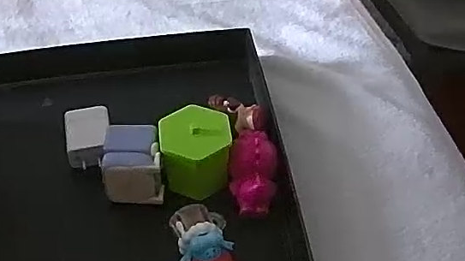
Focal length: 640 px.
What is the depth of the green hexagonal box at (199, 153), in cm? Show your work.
True span ≈ 5.0 cm
Edge pixels: (160, 153), (229, 153)
Span in the image = 229 - 160 = 69 px
Depth = focal length · true span / span in the image = 640 · 5.0 / 69 = 46.4 cm
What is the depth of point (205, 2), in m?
0.693
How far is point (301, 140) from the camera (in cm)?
51.7
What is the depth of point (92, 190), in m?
0.501
